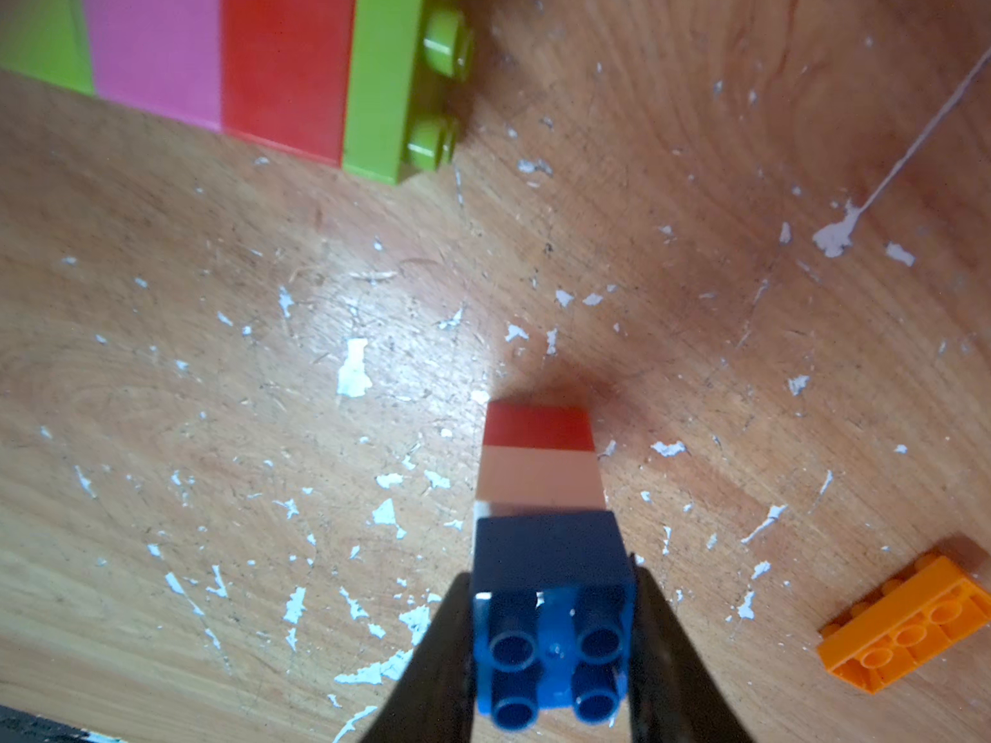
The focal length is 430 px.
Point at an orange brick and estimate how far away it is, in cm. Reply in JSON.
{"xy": [928, 609], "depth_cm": 17.1}
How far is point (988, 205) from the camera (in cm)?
11.8
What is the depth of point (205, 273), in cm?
11.5
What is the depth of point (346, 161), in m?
0.08
